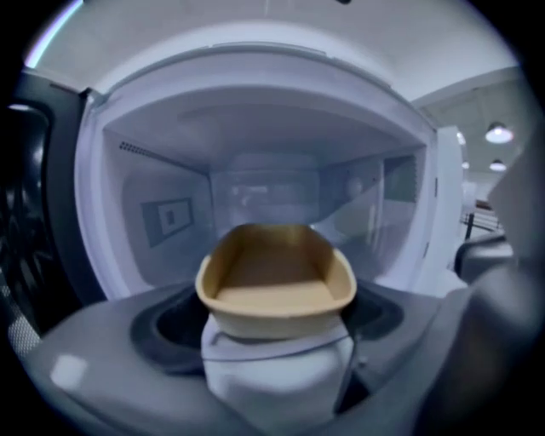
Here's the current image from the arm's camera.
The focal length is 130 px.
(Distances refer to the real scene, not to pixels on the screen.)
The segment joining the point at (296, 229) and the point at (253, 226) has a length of 0.06 metres.
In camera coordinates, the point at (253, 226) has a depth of 0.16 metres.
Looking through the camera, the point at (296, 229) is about 0.16 metres away.
